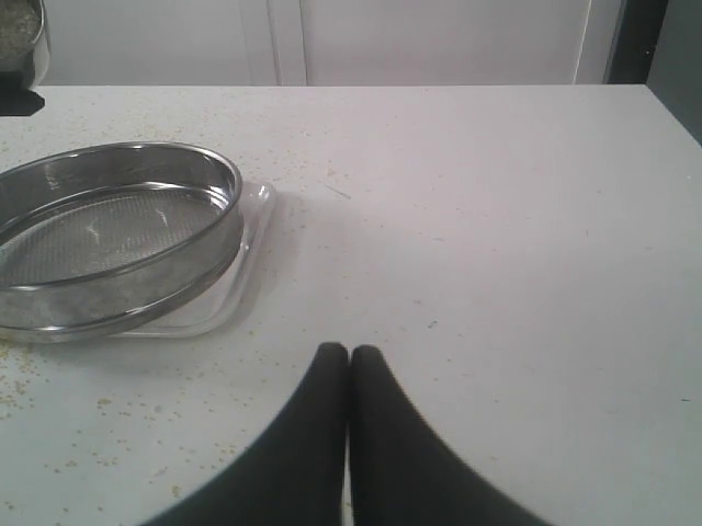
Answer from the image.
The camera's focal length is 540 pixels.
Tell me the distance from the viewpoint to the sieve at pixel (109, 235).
44.8 centimetres
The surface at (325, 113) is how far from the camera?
64.6 centimetres
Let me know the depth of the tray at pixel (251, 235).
43.5 centimetres
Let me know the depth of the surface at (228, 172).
43.1 centimetres
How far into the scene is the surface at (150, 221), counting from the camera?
46.0 centimetres
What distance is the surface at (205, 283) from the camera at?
37.4 centimetres
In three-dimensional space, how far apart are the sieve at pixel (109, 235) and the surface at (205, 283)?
12.7 centimetres
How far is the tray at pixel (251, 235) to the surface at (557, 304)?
23.5 centimetres
